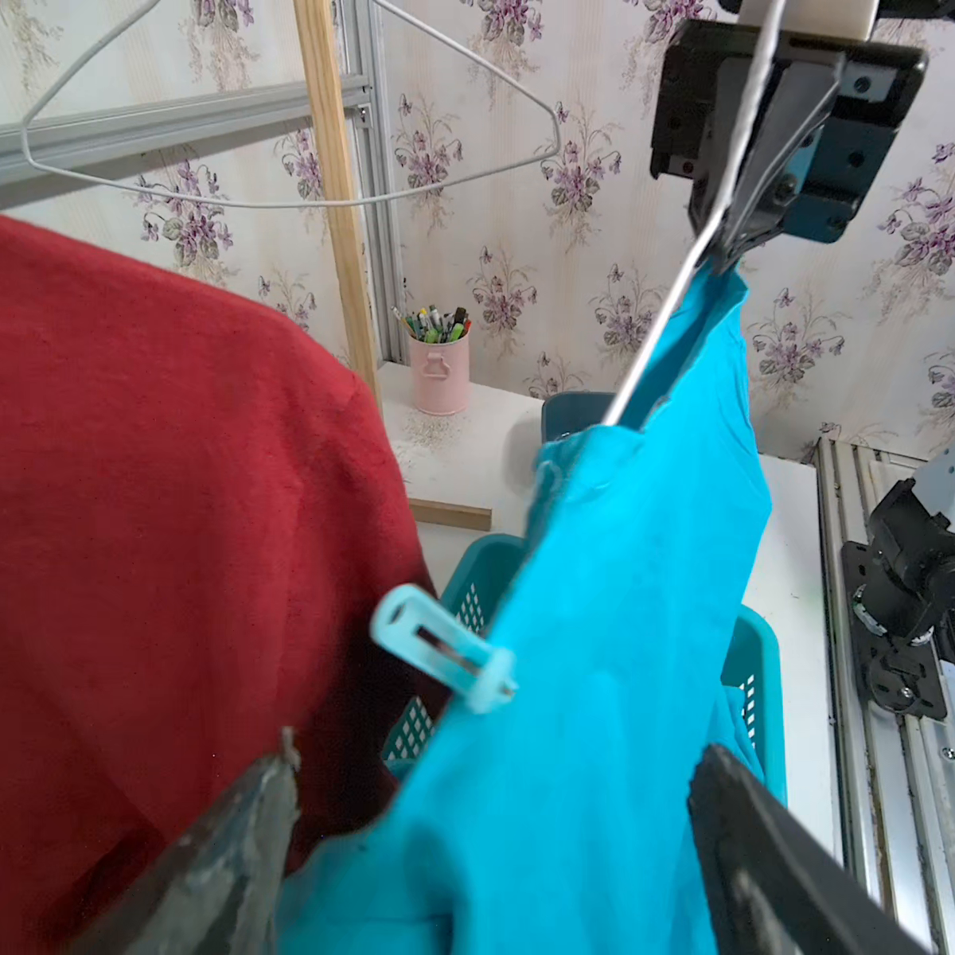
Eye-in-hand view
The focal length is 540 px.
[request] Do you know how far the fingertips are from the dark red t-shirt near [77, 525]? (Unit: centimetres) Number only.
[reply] 12.9
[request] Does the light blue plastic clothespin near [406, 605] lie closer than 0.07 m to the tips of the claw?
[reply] yes
